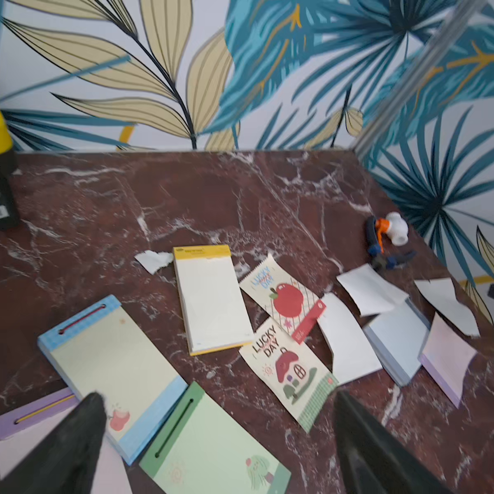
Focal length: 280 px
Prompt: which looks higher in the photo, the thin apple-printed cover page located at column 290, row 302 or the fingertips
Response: the thin apple-printed cover page located at column 290, row 302

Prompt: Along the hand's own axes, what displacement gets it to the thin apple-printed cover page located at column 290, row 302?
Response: right: 11.6cm / down: 18.5cm / forward: 29.1cm

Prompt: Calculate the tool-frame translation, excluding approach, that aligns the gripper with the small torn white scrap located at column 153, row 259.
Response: left: 9.5cm / down: 11.6cm

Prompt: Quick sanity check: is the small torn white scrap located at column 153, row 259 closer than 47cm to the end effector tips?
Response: yes

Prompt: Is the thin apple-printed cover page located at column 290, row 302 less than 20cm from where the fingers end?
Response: no

